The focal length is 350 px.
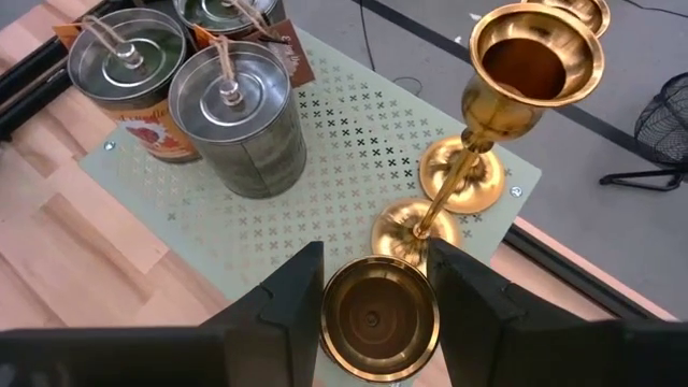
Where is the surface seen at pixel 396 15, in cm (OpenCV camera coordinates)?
(25.4, -83.9, 161.3)

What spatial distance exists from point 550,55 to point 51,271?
0.537 meters

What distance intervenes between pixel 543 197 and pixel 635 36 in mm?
908

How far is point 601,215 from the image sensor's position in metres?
1.239

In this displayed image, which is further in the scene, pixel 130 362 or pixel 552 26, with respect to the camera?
pixel 552 26

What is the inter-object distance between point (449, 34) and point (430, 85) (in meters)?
0.294

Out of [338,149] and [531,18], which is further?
[338,149]

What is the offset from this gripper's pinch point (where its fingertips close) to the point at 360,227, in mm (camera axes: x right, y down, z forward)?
(5, 6, 167)

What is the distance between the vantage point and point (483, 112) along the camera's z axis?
0.101 meters

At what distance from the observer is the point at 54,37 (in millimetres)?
532

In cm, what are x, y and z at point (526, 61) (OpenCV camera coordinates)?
(5.1, -3.7, 9.5)

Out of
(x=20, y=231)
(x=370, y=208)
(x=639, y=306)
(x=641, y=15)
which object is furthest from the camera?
(x=641, y=15)

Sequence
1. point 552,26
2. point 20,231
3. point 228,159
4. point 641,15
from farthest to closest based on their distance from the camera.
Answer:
point 641,15
point 20,231
point 228,159
point 552,26

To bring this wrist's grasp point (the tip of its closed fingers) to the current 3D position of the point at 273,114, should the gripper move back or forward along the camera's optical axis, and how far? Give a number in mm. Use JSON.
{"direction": "forward", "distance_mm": 102}

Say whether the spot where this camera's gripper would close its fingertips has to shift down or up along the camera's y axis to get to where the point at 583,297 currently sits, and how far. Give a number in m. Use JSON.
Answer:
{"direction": "down", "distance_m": 0.094}

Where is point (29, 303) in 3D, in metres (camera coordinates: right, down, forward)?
(-0.365, 0.125, 0.405)

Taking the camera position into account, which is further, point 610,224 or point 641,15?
point 641,15

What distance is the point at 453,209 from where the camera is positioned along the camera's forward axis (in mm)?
267

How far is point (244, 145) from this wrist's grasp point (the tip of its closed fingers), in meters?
0.130

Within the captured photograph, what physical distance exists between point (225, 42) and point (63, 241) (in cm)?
37.6

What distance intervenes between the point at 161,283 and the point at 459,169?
0.385 meters

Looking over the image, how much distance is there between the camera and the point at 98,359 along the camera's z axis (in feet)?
0.117

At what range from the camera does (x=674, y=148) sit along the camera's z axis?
1.271 meters

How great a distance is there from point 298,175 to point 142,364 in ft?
0.827

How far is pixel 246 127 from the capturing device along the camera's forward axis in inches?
8.16

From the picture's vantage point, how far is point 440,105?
4.682ft

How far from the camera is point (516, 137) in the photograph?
0.106 metres
